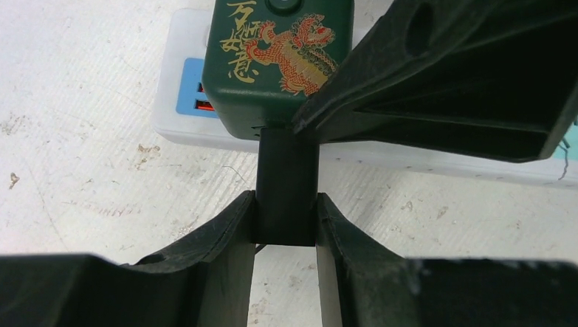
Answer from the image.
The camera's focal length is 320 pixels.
- Please determine whether the spot at (379, 32) is closer to the camera than the spot at (342, 59). Return a boolean.
- True
- How far apart are the spot at (469, 264) and the spot at (444, 76) in real space, point to point?
- Roughly 61 mm.
- Please determine whether the spot at (83, 14) is closer to the camera than the spot at (149, 284). Return a boolean.
- False
- Looking at this photo, what's the depth of the spot at (142, 135)?
- Roughly 222 mm.
- The spot at (444, 76) or the spot at (469, 264): which one is nearer the camera?
- The spot at (469, 264).
